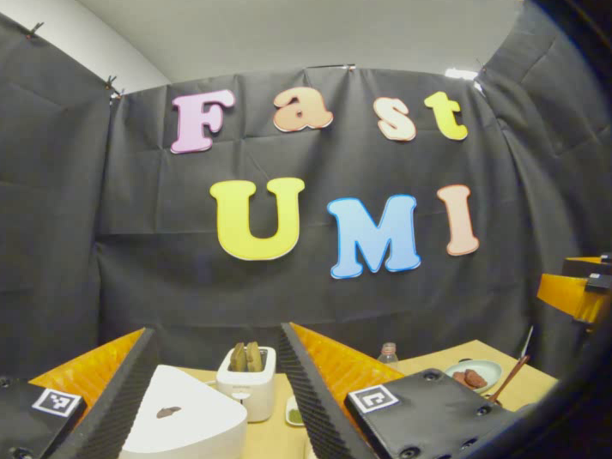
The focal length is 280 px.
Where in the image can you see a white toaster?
[248, 382]

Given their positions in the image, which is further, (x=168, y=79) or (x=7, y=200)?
(x=168, y=79)

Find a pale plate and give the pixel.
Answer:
(492, 368)

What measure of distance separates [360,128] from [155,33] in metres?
2.426

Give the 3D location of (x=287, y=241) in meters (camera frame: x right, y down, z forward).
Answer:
(-0.054, 0.042, 0.837)

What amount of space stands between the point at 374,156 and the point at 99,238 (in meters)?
1.059

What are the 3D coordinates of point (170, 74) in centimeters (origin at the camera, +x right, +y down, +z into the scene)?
(-140.9, -204.5, 237.8)

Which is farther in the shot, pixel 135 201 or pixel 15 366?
pixel 135 201

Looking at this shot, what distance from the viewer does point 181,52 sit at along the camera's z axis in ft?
6.742

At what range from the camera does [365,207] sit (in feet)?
2.868

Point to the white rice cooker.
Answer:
(182, 434)

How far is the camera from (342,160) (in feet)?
2.923

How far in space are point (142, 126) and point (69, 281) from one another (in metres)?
0.764

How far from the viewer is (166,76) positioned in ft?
7.908

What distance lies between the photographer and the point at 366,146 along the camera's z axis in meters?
0.900

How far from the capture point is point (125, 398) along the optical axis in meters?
0.073

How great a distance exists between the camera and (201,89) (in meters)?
0.948

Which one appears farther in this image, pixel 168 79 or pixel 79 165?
pixel 168 79

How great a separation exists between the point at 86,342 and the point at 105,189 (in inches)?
27.14

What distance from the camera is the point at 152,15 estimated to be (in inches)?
56.27
